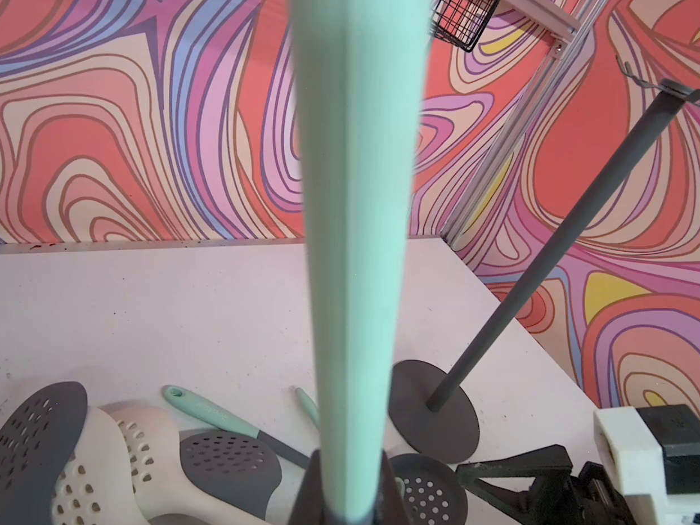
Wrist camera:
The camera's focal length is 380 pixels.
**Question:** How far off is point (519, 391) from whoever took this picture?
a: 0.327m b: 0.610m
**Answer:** b

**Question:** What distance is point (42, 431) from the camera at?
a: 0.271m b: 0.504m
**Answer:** a

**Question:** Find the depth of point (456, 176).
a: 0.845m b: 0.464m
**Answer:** a

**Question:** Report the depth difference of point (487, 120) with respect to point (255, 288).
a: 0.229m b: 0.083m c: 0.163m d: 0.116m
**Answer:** a

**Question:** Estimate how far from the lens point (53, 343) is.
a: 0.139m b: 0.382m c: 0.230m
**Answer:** b

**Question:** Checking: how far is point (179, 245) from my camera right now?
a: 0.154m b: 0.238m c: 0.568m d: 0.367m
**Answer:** c

